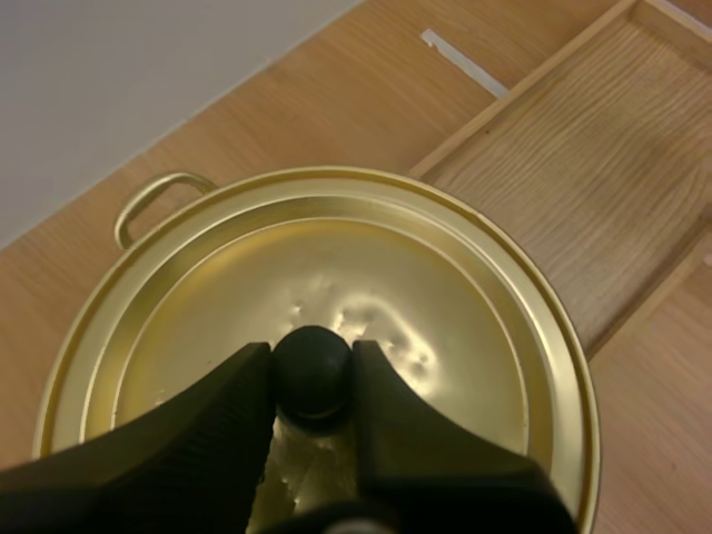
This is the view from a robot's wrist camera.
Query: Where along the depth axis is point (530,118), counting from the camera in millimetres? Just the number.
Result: 303
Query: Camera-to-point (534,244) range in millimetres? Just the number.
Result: 273
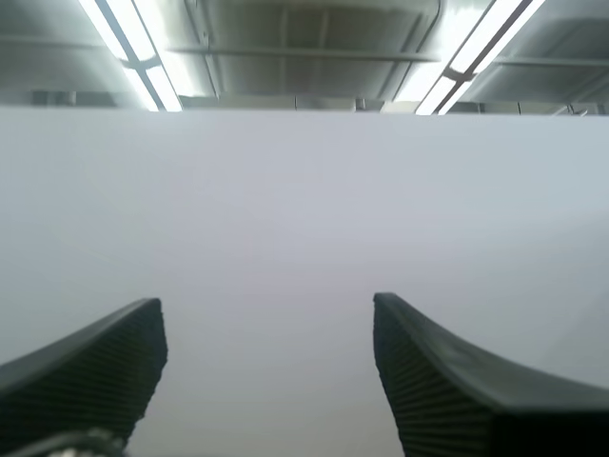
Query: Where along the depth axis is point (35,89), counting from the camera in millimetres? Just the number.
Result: 2740
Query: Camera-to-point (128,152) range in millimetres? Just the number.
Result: 572
